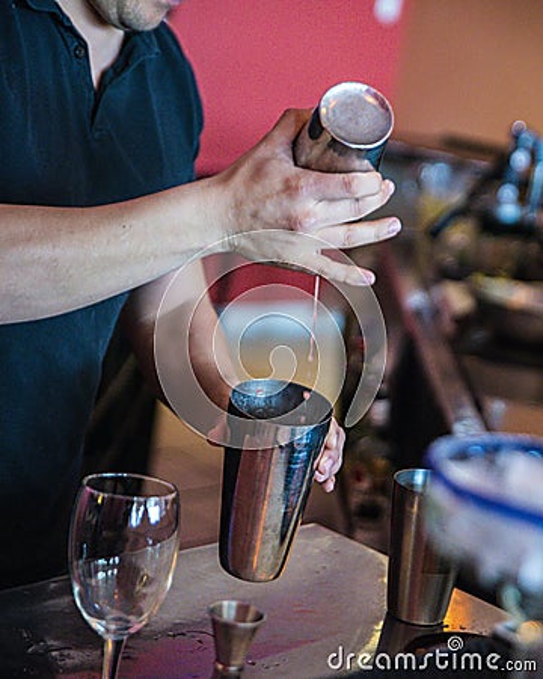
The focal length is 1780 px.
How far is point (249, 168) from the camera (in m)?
1.541
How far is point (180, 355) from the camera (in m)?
1.887
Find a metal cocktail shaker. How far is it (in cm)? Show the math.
Location: (267, 473)
Opposite edges: (248, 580), (285, 382)
Size in pixels = sqrt((285 - 248)**2 + (580 - 382)**2) = 201 px
Real size ~ 17.5 cm
Distance from the camera = focal length * real size / size in pixels = 1780 * 17.5 / 201 = 155.0 cm
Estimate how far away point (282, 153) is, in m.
1.524
